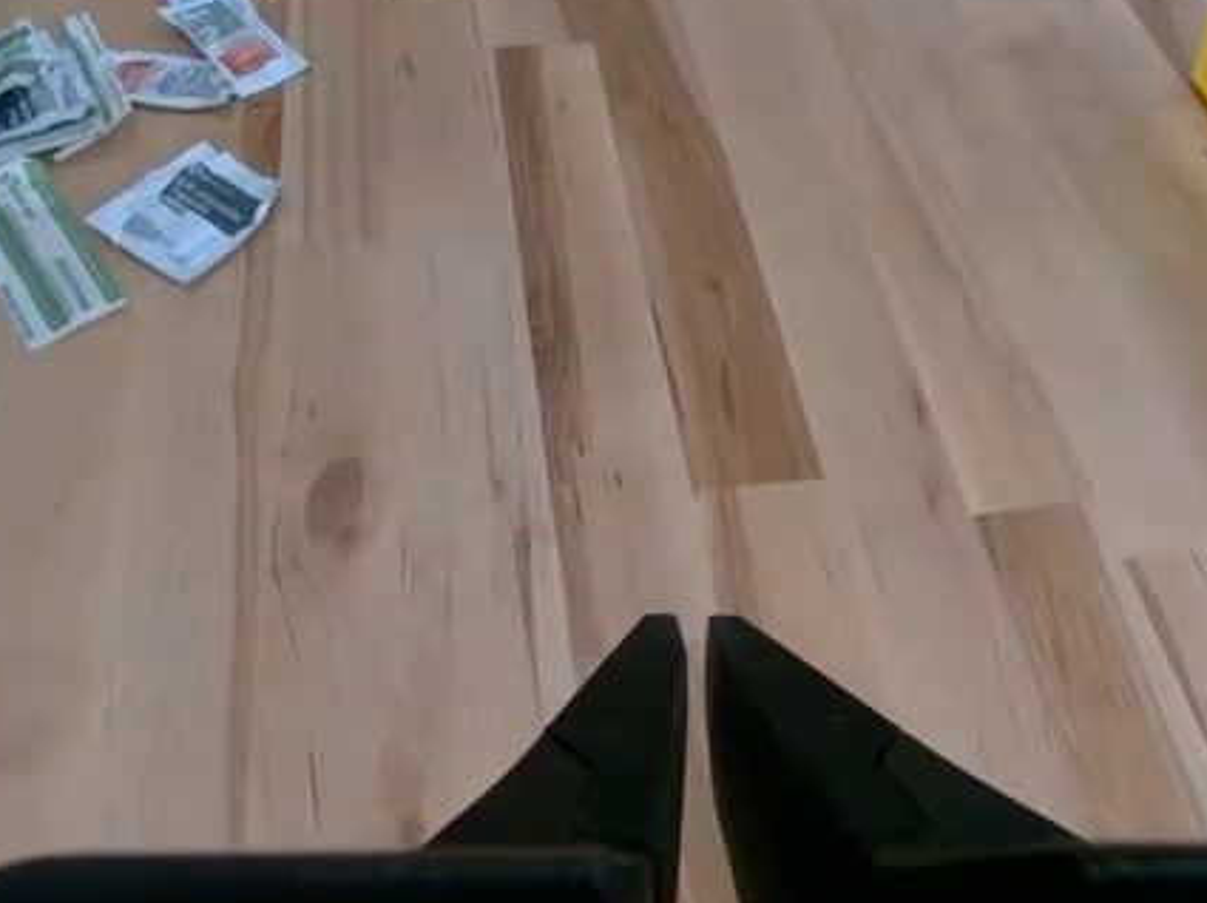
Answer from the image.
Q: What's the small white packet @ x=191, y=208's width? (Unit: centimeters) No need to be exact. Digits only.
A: 5
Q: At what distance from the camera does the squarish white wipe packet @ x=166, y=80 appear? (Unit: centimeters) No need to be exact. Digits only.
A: 37
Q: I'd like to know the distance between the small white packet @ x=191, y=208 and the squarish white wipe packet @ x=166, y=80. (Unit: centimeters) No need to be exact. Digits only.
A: 7
